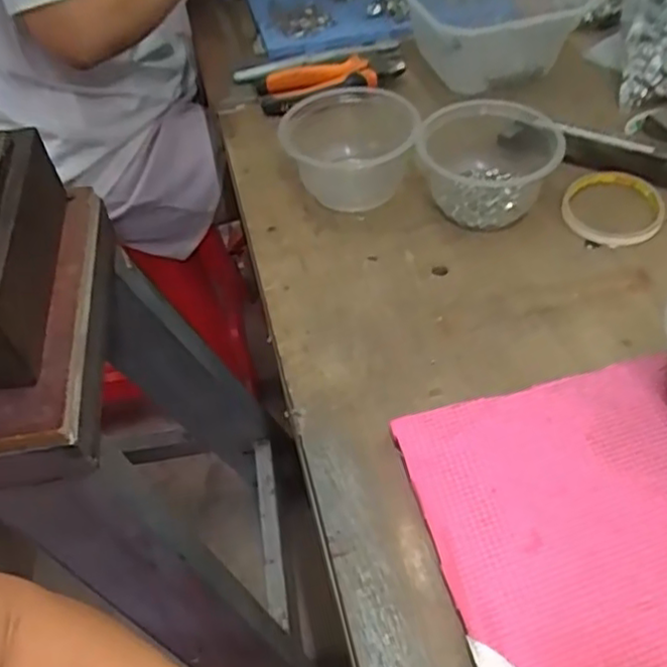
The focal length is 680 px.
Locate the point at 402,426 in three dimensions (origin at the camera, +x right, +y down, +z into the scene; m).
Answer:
(0.044, 0.059, 0.430)

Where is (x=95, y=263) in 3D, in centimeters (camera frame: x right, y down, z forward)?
(-22.4, -6.6, 66.3)

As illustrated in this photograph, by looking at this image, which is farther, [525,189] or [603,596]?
[525,189]

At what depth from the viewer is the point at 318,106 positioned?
602 millimetres

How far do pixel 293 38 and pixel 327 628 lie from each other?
2.609ft

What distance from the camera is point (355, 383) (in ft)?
1.534

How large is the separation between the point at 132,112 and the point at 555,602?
2.576ft

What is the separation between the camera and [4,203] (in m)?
0.579

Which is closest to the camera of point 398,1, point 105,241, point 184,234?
point 105,241

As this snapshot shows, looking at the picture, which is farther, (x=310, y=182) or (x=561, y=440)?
(x=310, y=182)

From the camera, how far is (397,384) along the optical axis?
1.523 feet

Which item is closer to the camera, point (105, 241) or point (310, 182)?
point (310, 182)

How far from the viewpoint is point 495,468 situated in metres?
0.407

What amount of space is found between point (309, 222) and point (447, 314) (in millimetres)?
153

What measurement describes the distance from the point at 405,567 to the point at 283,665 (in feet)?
1.649

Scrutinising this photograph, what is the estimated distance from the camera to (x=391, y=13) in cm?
80.9

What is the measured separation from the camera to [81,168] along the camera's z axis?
3.004 feet

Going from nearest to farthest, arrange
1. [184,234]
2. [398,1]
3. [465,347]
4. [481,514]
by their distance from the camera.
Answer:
[481,514] → [465,347] → [398,1] → [184,234]

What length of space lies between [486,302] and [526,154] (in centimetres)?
16.4

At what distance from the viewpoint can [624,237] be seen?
1.797ft

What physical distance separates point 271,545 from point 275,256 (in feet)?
1.798

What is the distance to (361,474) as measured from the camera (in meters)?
0.427

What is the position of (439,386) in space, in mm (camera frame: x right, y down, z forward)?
(73, 36, 465)
